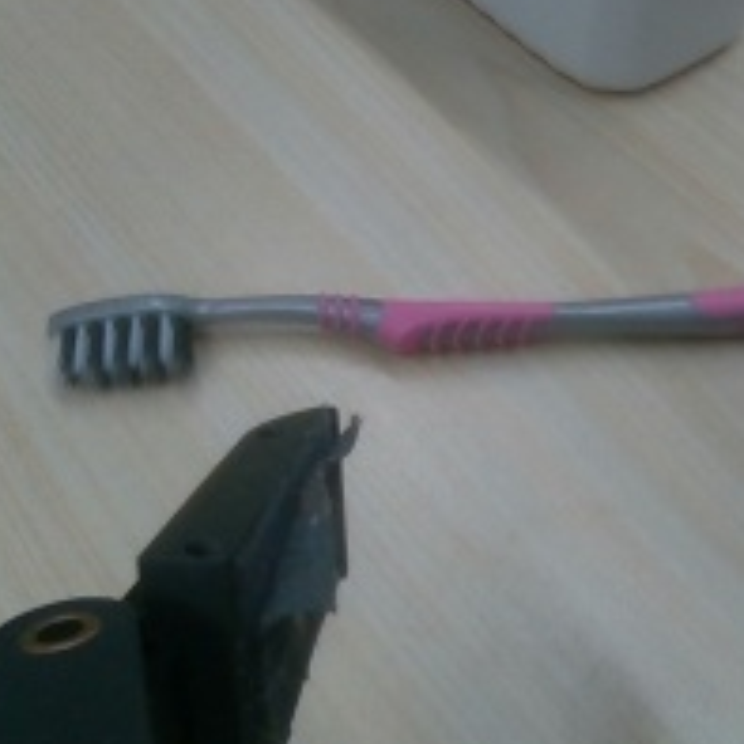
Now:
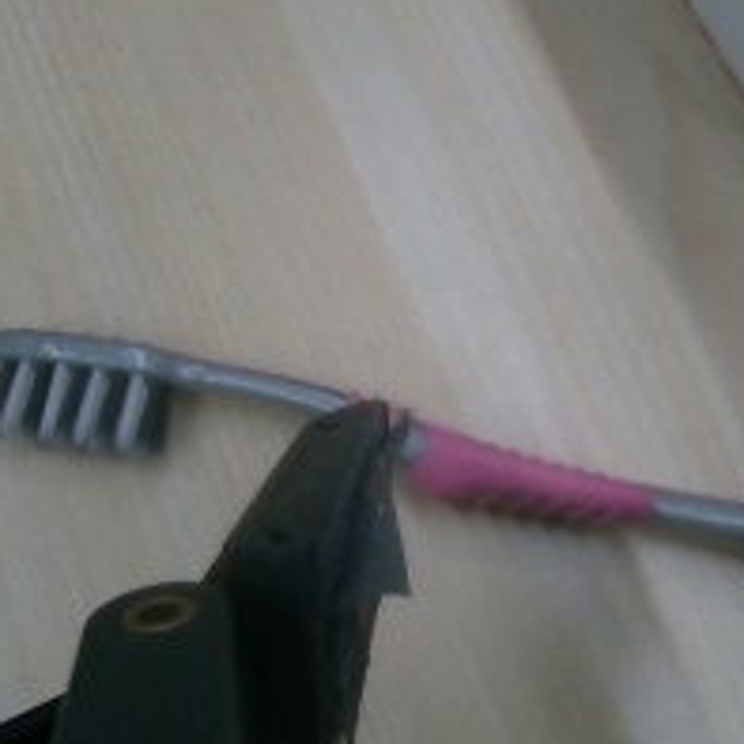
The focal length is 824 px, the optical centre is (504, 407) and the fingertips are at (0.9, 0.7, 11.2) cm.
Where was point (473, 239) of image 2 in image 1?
[382, 193]
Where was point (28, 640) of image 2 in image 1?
[125, 519]
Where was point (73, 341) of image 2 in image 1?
[112, 304]
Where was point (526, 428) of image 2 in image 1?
[452, 296]
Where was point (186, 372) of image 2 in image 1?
[200, 308]
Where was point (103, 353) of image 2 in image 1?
[136, 306]
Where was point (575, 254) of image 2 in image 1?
[458, 188]
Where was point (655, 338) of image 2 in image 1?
[531, 225]
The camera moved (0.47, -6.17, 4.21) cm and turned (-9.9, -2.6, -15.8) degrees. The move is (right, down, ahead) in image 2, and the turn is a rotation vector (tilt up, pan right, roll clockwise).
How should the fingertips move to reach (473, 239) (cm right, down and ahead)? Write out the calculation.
In image 1: (382, 193)
Lens distortion: small
Without the rotation = (382, 193) rotated by (9.9, 2.6, 15.8) degrees = (500, 13)
Parallax in y = 13 - 239 = -226 px
Pixels from centre = 13 - 407 = -394 px
Depth = (focal length * move down - pixels from centre * move ahead) / parallax = (824 * (-6.17) - (-394) * 4.21) / (-226) = (-5084.08 - (-1658.74)) / (-226) = -3425.34 / (-226) = 15.2 cm
Right of the camera = (x - centre x) * depth / focal length = (473 - 504) * 15.2 / 824 = -0.6 cm
Down from the camera = (y - centre y) * depth / focal length = (239 - 407) * 15.2 / 824 = -3.1 cm
From the fingertips = (right, down, depth) - fingertips = (-0.6, -3.1, 15.2) - (0.9, 0.7, 11.2) = (-1.5, -3.8, 4.0) cm
Between the fingers? no
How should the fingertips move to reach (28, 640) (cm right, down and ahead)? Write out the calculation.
In image 1: (125, 519)
Lens distortion: small
Without the rotation = (125, 519) rotated by (9.9, 2.6, 15.8) degrees = (172, 277)
Parallax in y = 277 - 640 = -363 px
Pixels from centre = 277 - 407 = -130 px
Depth = (focal length * move down - pixels from centre * move ahead) / parallax = (824 * (-6.17) - (-130) * 4.21) / (-363) = (-5084.08 - (-547.3)) / (-363) = -4536.78 / (-363) = 12.5 cm
Right of the camera = (x - centre x) * depth / focal length = (28 - 504) * 12.5 / 824 = -7.2 cm
Down from the camera = (y - centre y) * depth / focal length = (640 - 407) * 12.5 / 824 = 3.5 cm
From the fingertips = (right, down, depth) - fingertips = (-7.2, 3.5, 12.5) - (0.9, 0.7, 11.2) = (-8.1, 2.8, 1.3) cm
Between the fingers? no
